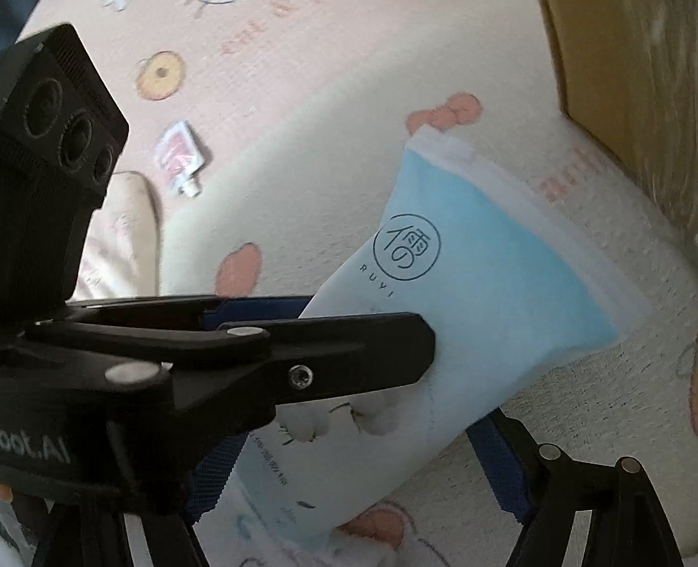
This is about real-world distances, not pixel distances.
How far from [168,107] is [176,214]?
0.133 meters

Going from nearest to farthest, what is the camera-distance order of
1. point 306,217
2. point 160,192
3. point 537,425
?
point 537,425
point 306,217
point 160,192

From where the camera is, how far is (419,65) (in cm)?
23.3

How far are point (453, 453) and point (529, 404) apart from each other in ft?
0.143

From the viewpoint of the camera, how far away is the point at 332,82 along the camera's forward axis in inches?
11.19

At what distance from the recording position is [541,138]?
0.517ft

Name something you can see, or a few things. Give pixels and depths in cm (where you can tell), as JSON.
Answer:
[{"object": "cardboard box", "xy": [610, 56]}, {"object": "cloth", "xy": [301, 107], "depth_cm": 29.4}]

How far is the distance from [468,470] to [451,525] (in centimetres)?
3.3

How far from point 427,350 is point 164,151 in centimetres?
36.8

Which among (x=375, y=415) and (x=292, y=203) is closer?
(x=375, y=415)

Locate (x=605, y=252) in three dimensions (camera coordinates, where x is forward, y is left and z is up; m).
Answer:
(0.122, -0.131, 0.018)

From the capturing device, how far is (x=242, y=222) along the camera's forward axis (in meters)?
0.283

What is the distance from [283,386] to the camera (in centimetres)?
6.5

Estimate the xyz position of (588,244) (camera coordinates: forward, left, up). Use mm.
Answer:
(121, -116, 20)

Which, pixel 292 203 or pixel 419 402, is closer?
pixel 419 402

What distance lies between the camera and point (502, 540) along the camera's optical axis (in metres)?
0.103

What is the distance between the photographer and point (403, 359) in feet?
0.267

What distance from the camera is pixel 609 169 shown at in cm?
12.9
